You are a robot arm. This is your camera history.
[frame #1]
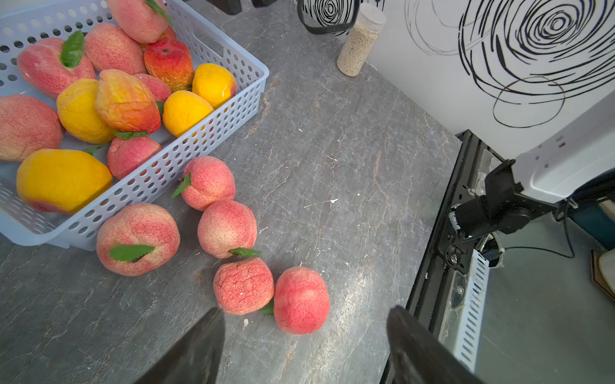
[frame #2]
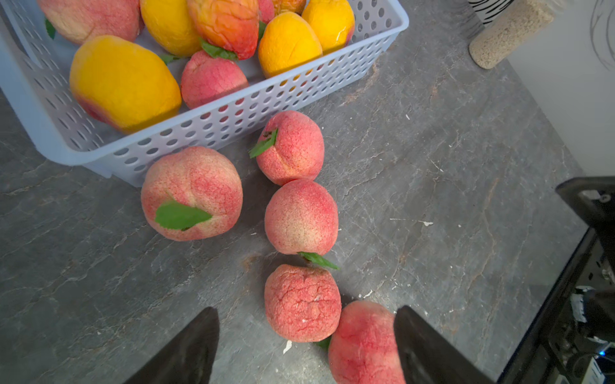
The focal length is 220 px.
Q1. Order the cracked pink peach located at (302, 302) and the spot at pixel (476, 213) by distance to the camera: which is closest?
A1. the cracked pink peach located at (302, 302)

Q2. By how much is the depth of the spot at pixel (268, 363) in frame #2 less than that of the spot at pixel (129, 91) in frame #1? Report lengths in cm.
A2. 4.8 cm

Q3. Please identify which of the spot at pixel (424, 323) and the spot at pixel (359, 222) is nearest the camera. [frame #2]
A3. the spot at pixel (424, 323)

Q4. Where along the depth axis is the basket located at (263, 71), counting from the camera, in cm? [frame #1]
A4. around 34.6 cm

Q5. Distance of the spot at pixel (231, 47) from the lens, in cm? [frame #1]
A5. around 35.0 cm

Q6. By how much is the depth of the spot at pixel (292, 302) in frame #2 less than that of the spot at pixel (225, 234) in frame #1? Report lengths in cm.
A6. 7.5 cm

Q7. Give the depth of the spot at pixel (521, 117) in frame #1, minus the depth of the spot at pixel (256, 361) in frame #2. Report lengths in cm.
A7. 34.0 cm

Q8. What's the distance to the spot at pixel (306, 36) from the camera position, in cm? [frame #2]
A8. around 21.0 cm

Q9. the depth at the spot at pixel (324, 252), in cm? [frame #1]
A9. around 34.2 cm

